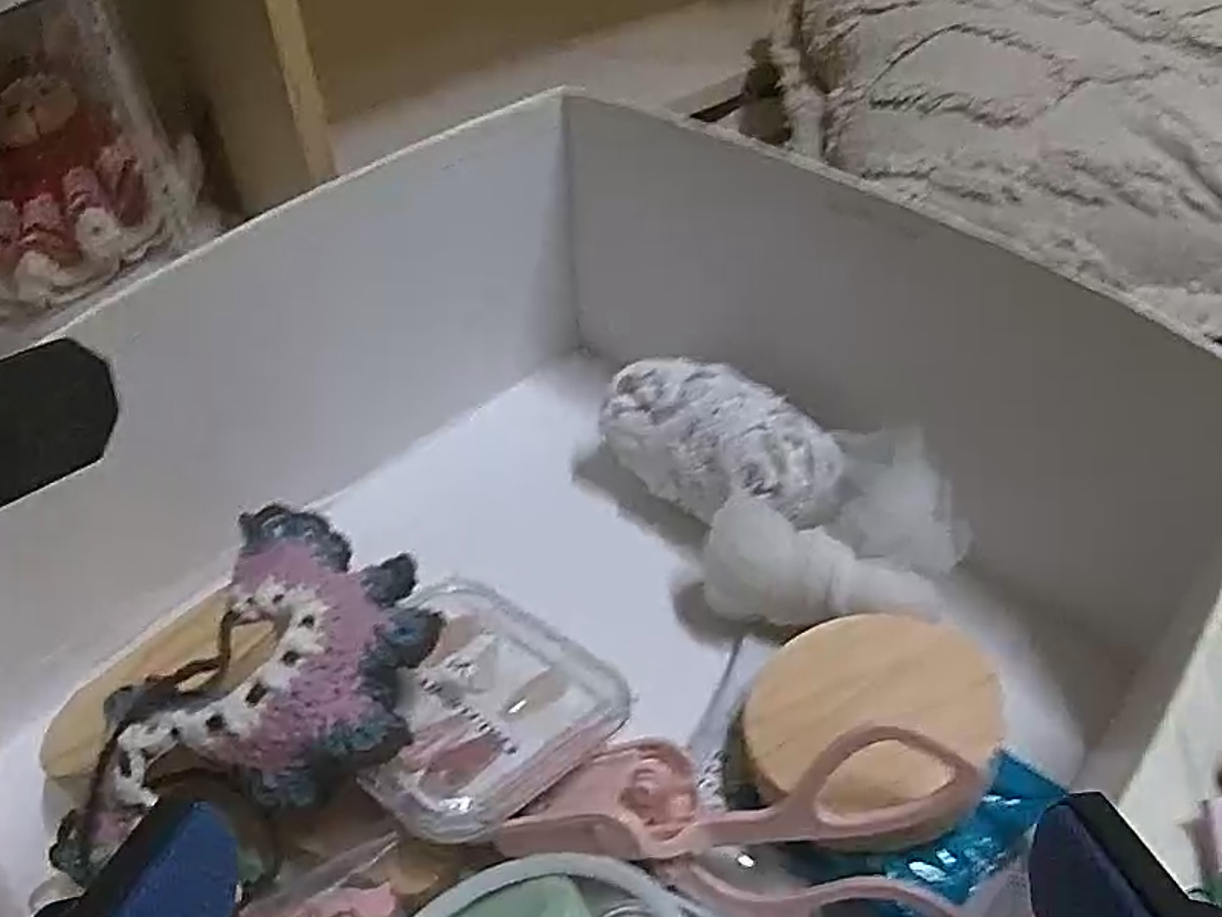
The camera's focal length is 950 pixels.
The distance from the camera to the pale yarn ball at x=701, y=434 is 29.5 cm.
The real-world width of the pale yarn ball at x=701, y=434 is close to 4.7 cm.
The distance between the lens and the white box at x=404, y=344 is 32.2 cm.
